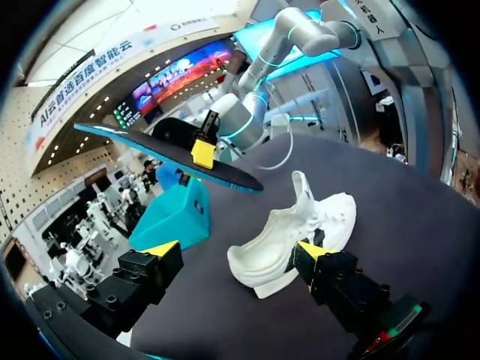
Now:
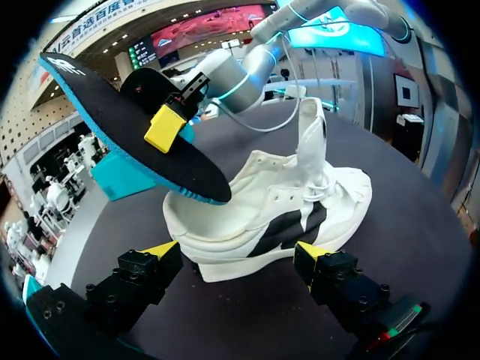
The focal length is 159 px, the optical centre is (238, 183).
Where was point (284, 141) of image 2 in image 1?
[285, 181]
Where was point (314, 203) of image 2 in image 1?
[315, 231]
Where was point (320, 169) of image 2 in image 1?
[312, 211]
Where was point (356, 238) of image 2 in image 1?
[352, 240]
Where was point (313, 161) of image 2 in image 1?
[307, 209]
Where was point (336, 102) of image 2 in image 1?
[319, 113]
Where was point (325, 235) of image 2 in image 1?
[327, 245]
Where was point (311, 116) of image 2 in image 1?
[299, 182]
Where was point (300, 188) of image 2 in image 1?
[303, 225]
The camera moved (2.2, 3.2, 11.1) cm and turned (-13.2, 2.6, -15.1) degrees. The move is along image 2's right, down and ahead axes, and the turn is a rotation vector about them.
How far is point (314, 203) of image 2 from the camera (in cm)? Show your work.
In image 1: (315, 231)
Lens distortion: too large to triangulate
Depth ≈ 15.4 cm
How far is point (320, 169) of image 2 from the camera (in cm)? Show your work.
In image 1: (312, 211)
Lens distortion: too large to triangulate
Depth ≈ 13.9 cm
